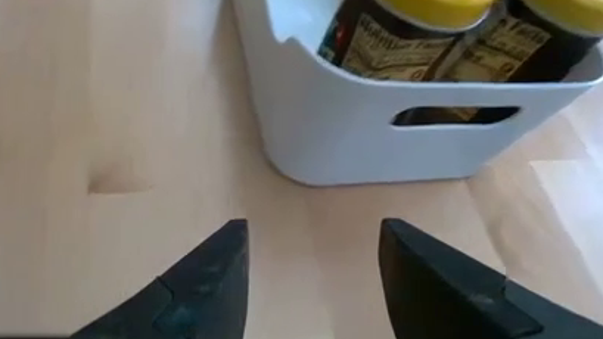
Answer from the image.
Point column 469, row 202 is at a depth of 0.250 m.
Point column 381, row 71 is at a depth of 0.173 m.
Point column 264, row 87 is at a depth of 0.218 m.
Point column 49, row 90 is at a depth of 0.221 m.
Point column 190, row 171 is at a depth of 0.217 m.
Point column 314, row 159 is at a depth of 0.209 m.
